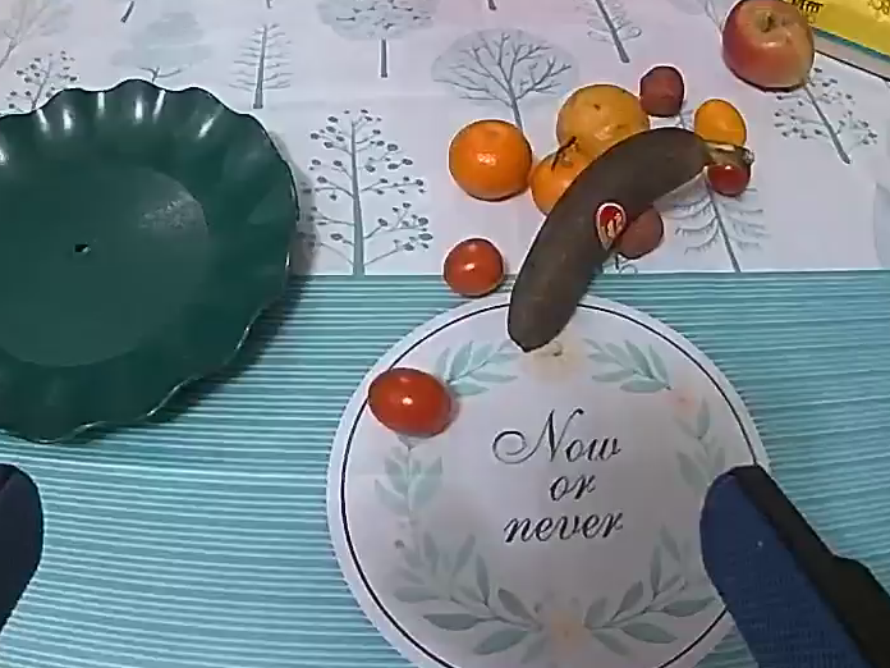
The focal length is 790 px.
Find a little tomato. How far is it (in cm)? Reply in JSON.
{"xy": [411, 402], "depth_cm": 33.4}
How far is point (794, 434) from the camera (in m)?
0.335
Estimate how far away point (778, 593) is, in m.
0.082
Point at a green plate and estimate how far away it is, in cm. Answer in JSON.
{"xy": [92, 265], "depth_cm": 40.9}
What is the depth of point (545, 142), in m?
0.463
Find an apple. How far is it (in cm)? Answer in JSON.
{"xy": [769, 41], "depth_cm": 45.9}
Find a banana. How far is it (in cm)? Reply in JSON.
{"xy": [591, 233], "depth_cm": 36.9}
